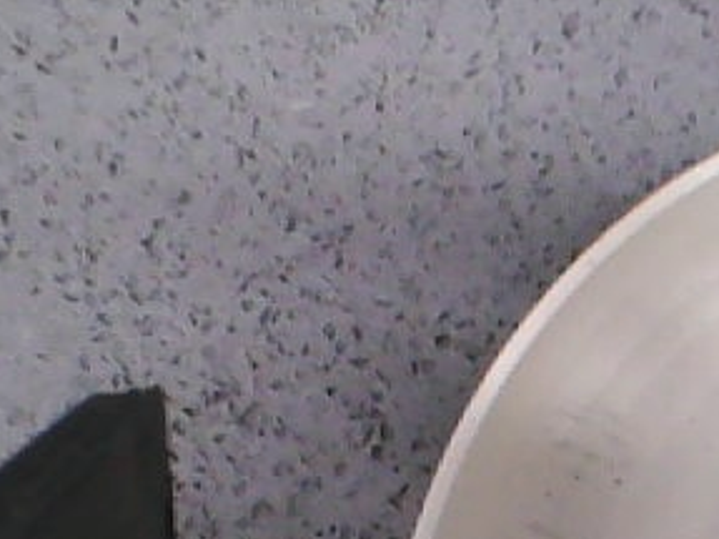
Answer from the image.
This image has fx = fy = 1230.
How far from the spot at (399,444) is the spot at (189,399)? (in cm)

That's roughly 3.8 cm.

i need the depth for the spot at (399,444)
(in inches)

8.4 in, roughly.

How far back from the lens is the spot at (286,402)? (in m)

Around 0.217 m.

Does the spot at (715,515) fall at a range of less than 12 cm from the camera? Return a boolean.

false

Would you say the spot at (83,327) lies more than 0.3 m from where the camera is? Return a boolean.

false

